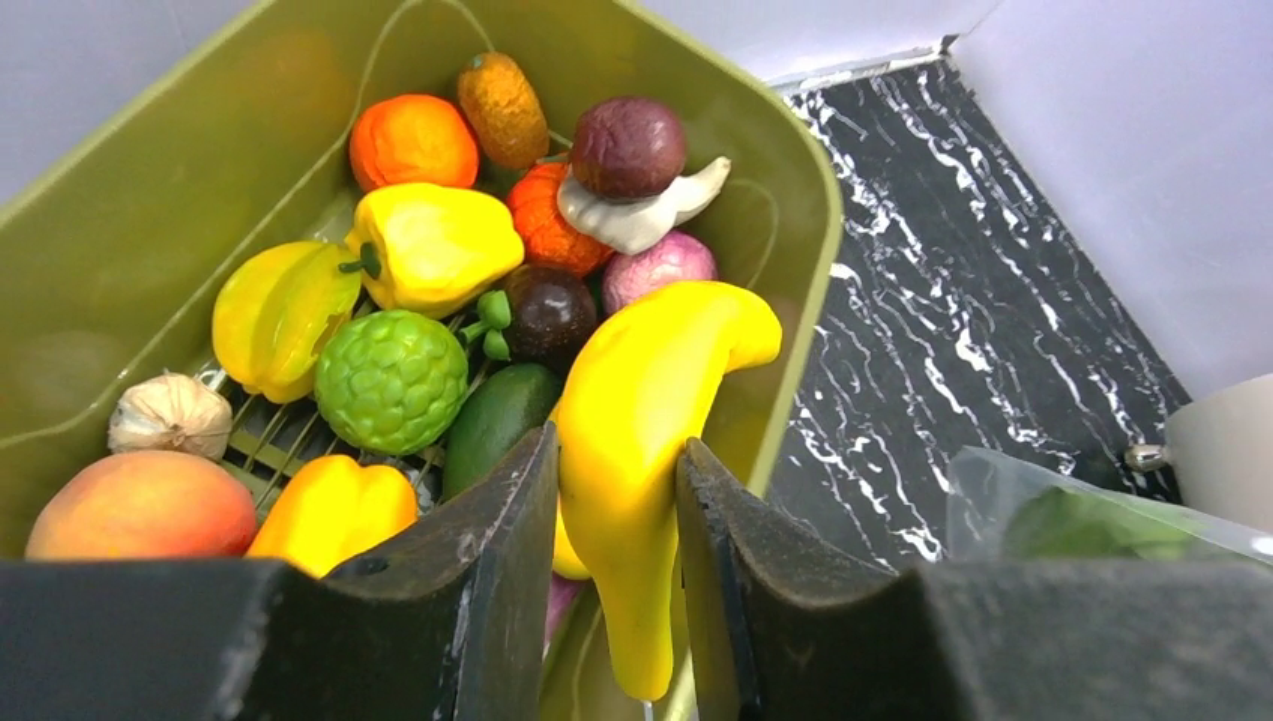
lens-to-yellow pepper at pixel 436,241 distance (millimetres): 342
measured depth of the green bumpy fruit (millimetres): 303
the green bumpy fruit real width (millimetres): 70
